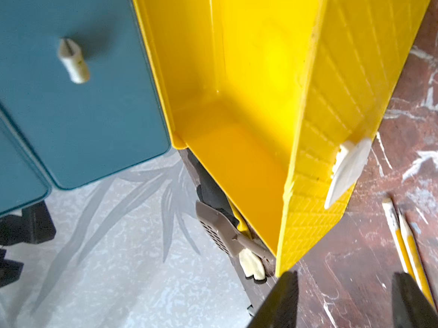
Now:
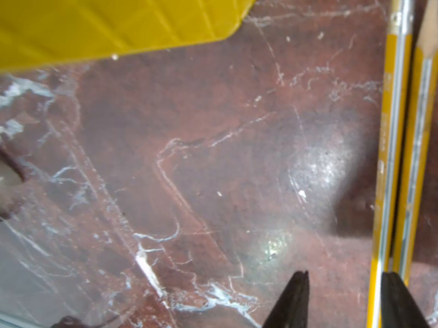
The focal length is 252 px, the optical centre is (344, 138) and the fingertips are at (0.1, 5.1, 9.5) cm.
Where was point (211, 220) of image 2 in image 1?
[351, 293]
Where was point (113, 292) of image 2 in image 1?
[316, 324]
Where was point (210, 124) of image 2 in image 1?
[341, 248]
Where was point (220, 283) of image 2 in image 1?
out of view
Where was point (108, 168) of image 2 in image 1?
[308, 261]
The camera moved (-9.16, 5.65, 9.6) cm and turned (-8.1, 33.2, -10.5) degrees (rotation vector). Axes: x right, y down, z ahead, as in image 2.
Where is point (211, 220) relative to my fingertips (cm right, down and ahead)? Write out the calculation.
Same point in image 1: (351, 293)
Lens distortion: small
With the camera's turn undone = (351, 293) rotated by (8.1, -33.2, 10.5) degrees = (164, 256)
Shift in x = 164 - 211 = -47 px
Pixels from centre = 164 - 344 = -180 px
Depth = (focal length * move right - pixels from centre * move ahead) / shift = (252 * (-9.16) - (-180) * 9.6) / (-47) = (-2308.32 - (-1728)) / (-47) = -580.32 / (-47) = 12.3 cm
Right of the camera ~ -6.5 cm
Down from the camera ~ 3.8 cm
Offset = (right, down, depth) - fingertips = (-6.5, 3.8, 12.3) - (0.1, 5.1, 9.5) = (-6.6, -1.3, 2.8) cm
Is that point where the fingertips would close? no
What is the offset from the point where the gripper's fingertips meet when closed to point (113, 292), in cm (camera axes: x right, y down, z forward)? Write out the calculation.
Same point in image 1: (316, 324)
Lens distortion: small
With the camera's turn undone = (316, 324) rotated by (8.1, -33.2, 10.5) degrees = (107, 297)
Shift in x = 107 - 113 = -6 px, too small to triangulate
Depth ~ 19.5 cm
Right of the camera ~ -17.9 cm
Down from the camera ~ 11.2 cm
Offset = (right, down, depth) - fingertips = (-17.9, 11.2, 19.5) - (0.1, 5.1, 9.5) = (-18.0, 6.1, 10.0) cm
Is that point where the fingertips would close? no
